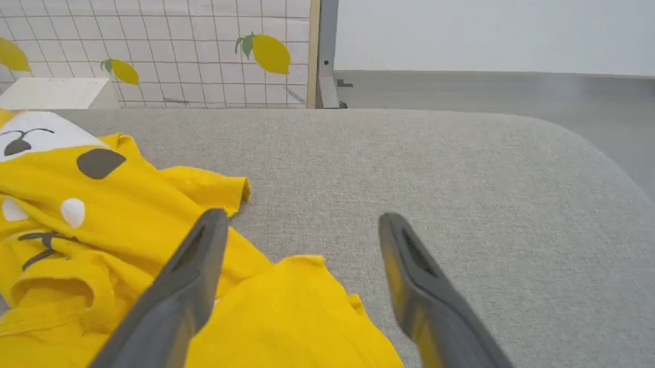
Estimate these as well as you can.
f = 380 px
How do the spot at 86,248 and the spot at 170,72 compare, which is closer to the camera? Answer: The spot at 86,248.
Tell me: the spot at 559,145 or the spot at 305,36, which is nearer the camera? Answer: The spot at 559,145.
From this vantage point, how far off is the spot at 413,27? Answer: 0.994 m.
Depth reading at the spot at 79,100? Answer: 0.760 m.
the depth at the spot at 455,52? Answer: 1.049 m.
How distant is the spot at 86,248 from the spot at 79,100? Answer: 0.714 m.
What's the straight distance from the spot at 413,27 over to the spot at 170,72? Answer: 0.609 m.
